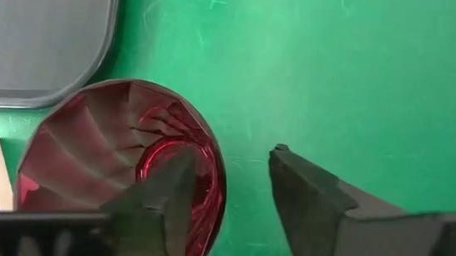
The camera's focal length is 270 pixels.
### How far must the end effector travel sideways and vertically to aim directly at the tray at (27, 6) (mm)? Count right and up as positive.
(-172, 60)

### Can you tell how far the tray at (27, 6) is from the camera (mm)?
240

